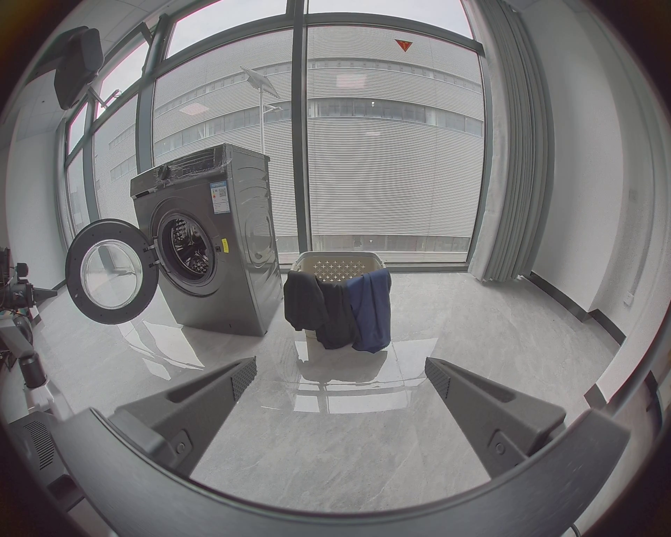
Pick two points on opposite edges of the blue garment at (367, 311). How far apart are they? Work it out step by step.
Physical span ≈ 14.4 cm
Edge pixels: (353, 313), (390, 309)
Apparent span = √((390 − 353)² + (313 − 309)²) = 37 px
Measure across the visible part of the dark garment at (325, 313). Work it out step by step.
Physical span ≈ 29.1 cm
Edge pixels: (284, 301), (356, 322)
Apparent span = √((356 − 284)² + (322 − 301)²) = 75 px
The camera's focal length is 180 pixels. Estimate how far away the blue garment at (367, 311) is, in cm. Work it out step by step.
Distance = focal length × physical span / apparent span = 180 × 14.4 / 37 = 70.1 cm
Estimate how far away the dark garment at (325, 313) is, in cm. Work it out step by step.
Distance = focal length × physical span / apparent span = 180 × 29.1 / 75 = 69.8 cm
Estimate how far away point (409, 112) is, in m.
0.99
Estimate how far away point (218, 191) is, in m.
0.53
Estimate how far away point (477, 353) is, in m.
0.67
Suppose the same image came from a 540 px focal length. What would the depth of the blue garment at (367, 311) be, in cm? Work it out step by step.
Distance = focal length × physical span / apparent span = 540 × 14.4 / 37 = 210.2 cm
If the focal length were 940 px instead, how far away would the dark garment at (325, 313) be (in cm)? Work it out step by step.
Distance = focal length × physical span / apparent span = 940 × 29.1 / 75 = 364.7 cm
